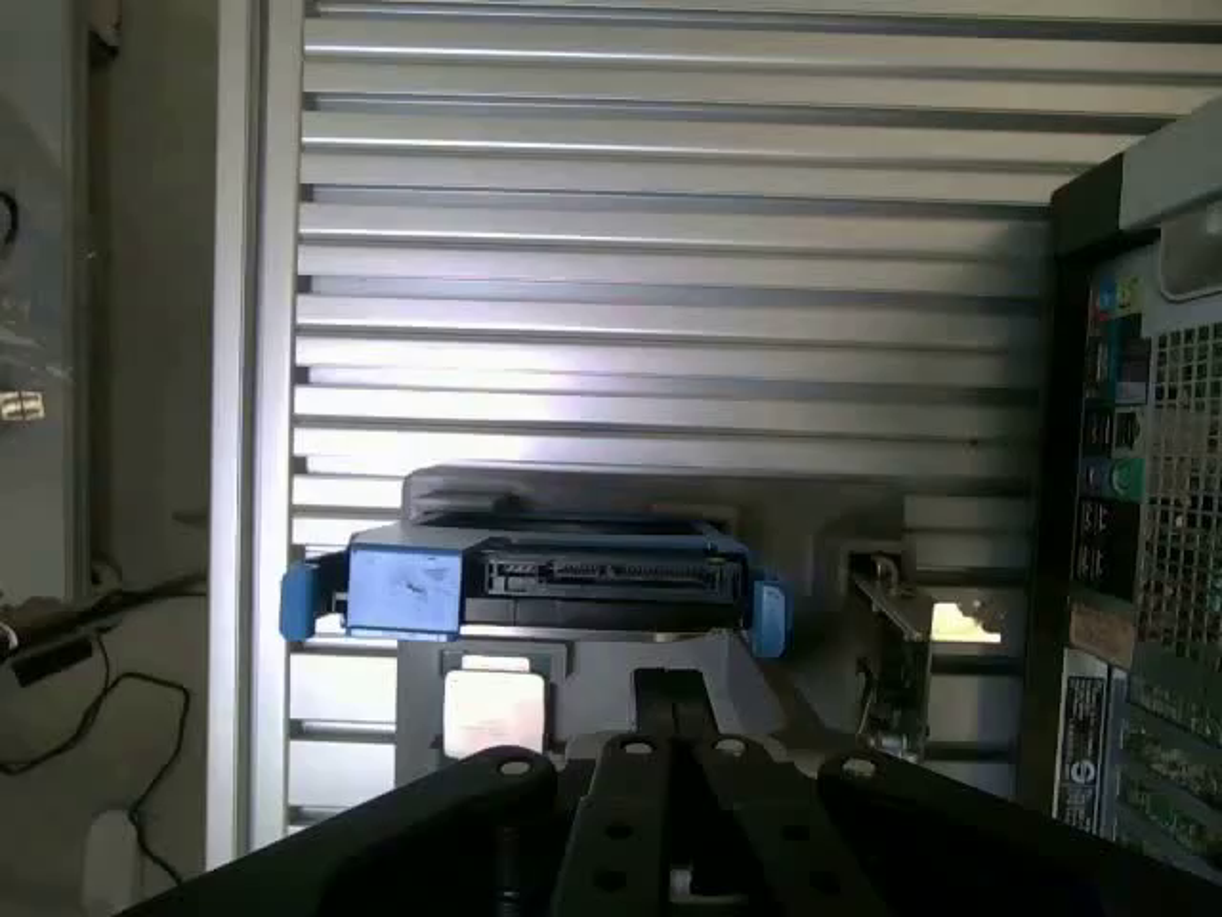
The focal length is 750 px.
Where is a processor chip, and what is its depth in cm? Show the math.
Position in the image: (491, 703)
Edges: (443, 714), (545, 714)
Size in the image = 545 - 443 = 102 px
Physical size ≈ 4.2 cm
Depth = focal length × physical size / size in the image = 750 × 4.2 / 102 = 30.9 cm
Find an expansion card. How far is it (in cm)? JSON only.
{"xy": [894, 631], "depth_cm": 26.3}
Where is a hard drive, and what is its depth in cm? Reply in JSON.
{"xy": [571, 574], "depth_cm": 17.7}
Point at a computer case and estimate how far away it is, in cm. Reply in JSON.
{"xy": [1146, 574], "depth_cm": 26.3}
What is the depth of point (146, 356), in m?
1.167
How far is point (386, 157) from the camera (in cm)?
33.1
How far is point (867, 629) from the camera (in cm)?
29.2
